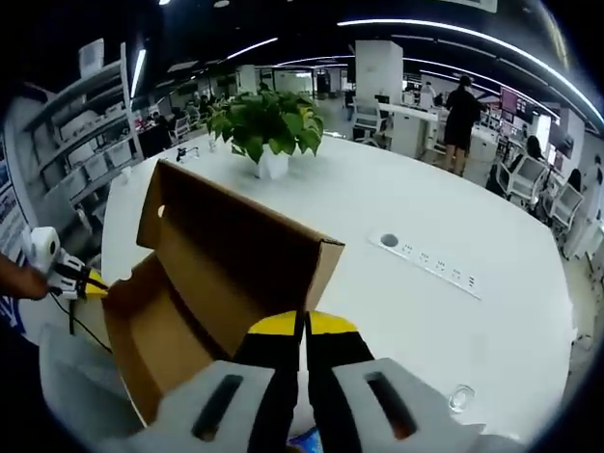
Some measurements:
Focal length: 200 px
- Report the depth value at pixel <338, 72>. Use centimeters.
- 459.0 cm
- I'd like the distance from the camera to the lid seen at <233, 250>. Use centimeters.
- 18.3 cm
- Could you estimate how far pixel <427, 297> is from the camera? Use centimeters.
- 29.7 cm
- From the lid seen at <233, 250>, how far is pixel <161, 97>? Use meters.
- 7.101 m
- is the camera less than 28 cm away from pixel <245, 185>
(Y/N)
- N
